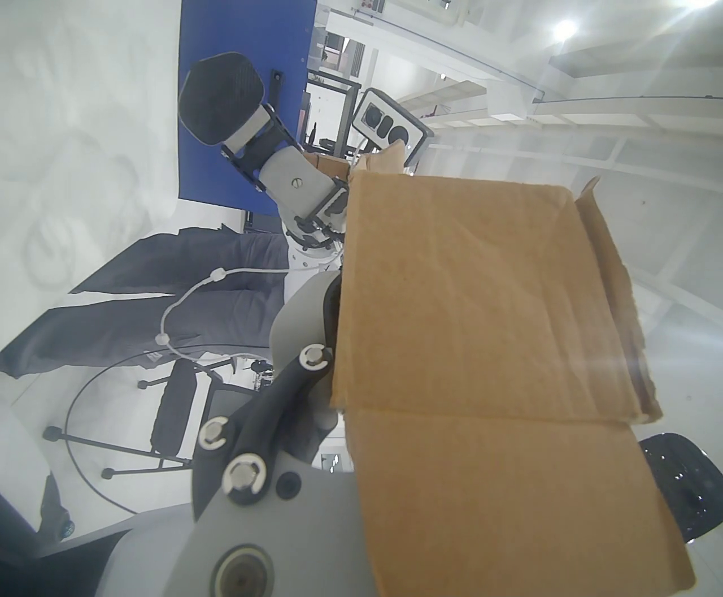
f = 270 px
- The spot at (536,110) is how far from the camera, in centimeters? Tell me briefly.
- Seen from the camera, the spot at (536,110) lies at a depth of 502.4cm.
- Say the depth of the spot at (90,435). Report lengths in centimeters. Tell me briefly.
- The distance between the lens and the spot at (90,435) is 121.0cm.
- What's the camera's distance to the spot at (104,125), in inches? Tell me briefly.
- From the viewpoint of this photo, the spot at (104,125) is 10.0in away.
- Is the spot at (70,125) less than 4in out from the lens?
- Nope.
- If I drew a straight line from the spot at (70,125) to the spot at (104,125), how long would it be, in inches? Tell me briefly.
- A straight line from the spot at (70,125) to the spot at (104,125) would be 2.0in long.
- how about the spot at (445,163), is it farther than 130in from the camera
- Yep.
